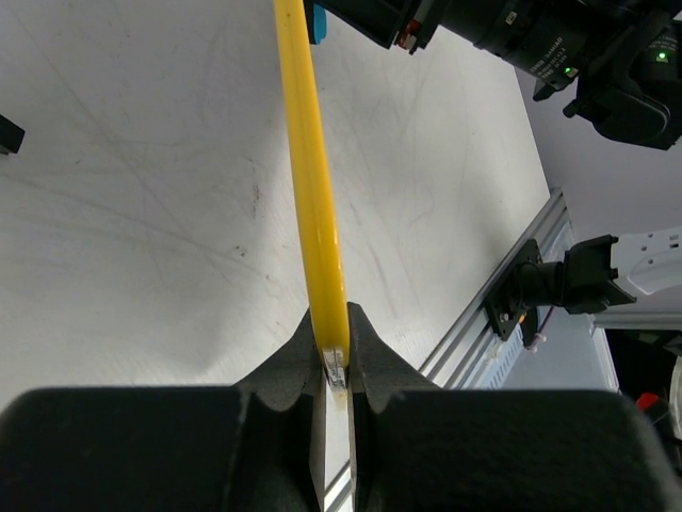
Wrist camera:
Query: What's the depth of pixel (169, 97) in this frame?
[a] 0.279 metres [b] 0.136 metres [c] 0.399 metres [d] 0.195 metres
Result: a
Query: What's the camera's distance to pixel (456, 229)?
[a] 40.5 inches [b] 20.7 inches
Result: b
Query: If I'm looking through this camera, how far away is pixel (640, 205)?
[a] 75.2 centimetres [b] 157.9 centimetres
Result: a
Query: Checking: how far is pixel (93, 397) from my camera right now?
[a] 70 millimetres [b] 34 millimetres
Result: b
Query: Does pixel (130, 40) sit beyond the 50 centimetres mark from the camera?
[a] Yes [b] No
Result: b
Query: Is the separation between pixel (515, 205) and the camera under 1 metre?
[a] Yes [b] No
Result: a
